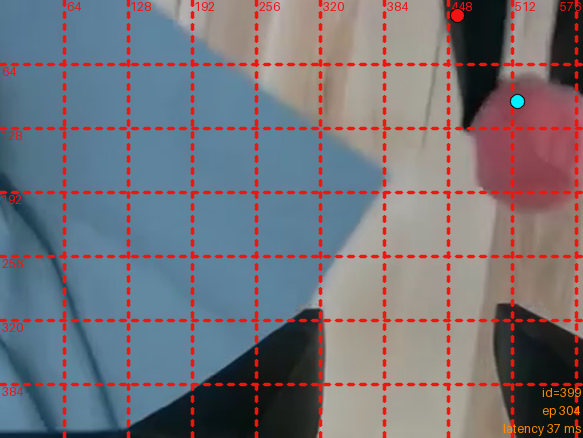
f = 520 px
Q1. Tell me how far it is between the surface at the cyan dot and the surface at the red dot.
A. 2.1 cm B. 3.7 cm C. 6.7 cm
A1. A

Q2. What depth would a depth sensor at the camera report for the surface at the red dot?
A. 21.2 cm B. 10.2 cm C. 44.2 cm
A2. B

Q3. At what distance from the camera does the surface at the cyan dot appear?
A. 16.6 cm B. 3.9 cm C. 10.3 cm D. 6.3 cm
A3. C

